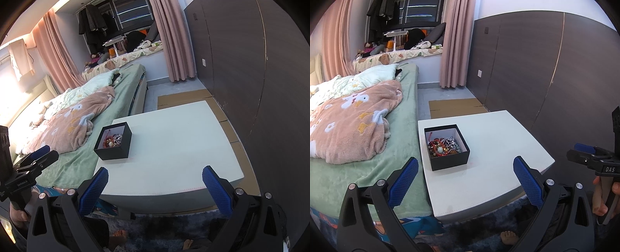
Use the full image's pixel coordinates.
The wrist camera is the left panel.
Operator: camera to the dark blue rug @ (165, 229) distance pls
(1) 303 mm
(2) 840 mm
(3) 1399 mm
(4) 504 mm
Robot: (4) 504 mm
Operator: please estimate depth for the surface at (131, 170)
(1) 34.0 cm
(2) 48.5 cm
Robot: (1) 34.0 cm
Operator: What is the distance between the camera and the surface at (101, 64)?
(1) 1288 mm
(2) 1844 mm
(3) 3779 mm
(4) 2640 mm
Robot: (2) 1844 mm
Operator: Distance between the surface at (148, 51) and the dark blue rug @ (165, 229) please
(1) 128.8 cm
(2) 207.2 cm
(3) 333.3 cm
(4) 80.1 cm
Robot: (2) 207.2 cm
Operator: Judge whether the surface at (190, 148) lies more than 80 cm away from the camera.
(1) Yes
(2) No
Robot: (2) No
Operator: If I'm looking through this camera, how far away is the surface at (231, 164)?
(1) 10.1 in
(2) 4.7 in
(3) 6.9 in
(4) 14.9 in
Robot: (1) 10.1 in
